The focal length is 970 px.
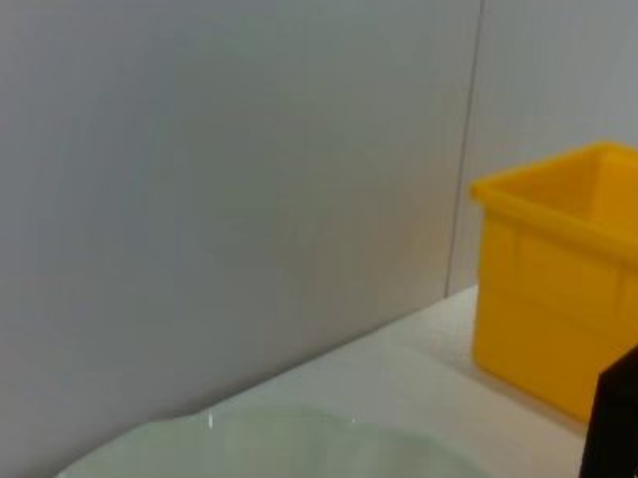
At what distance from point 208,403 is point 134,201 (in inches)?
5.68

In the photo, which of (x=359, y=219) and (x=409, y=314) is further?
(x=409, y=314)

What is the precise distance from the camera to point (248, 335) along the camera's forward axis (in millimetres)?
558

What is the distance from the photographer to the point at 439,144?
631 mm

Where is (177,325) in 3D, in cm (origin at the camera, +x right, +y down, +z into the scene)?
(-7.5, 4.6, 51.5)

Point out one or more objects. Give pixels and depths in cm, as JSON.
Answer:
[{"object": "pale grey panelled wall", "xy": [149, 129], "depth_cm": 45.7}]

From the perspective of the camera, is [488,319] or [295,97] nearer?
[295,97]

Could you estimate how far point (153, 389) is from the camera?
1.698 ft

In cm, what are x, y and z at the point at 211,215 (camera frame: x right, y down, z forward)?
(-5.6, -1.2, 50.6)

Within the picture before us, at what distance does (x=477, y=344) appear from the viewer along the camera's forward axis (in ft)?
1.957

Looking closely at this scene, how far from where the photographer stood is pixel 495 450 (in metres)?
0.532

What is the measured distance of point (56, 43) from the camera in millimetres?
407

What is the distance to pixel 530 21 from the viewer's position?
66.3 cm

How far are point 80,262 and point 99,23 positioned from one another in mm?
113

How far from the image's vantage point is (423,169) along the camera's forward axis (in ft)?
2.061

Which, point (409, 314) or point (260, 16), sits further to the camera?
point (409, 314)

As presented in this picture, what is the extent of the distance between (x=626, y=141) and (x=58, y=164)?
21.46 inches

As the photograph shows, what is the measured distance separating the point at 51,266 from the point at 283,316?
0.169 m
